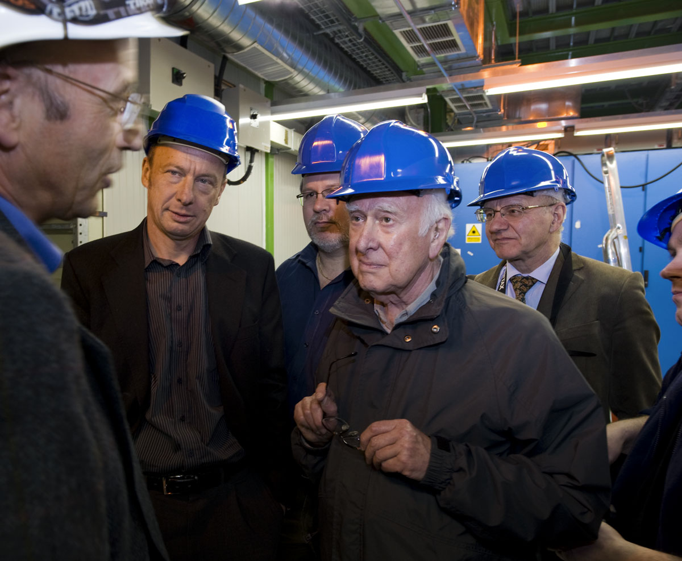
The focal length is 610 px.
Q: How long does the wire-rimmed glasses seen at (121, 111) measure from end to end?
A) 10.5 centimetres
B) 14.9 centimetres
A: B
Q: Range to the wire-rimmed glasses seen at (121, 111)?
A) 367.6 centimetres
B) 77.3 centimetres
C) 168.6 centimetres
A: B
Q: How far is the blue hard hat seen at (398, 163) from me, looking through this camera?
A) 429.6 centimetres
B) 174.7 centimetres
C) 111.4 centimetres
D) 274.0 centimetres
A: C
